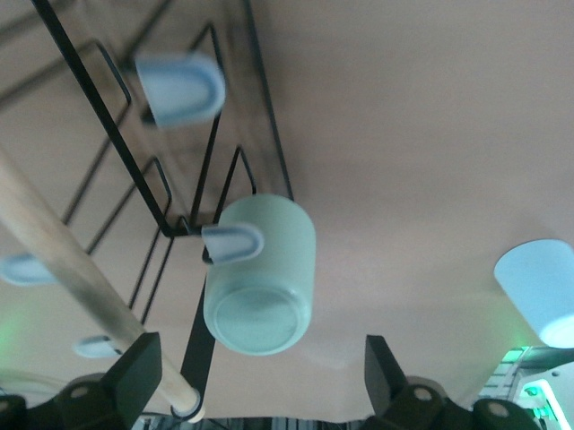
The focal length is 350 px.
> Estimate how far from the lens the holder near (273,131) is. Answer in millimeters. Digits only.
277
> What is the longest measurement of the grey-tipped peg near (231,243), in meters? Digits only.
0.026
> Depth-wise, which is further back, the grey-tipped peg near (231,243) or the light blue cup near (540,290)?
light blue cup
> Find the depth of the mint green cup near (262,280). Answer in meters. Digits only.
0.195
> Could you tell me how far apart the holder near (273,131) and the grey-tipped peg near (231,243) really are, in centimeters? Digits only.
14.7
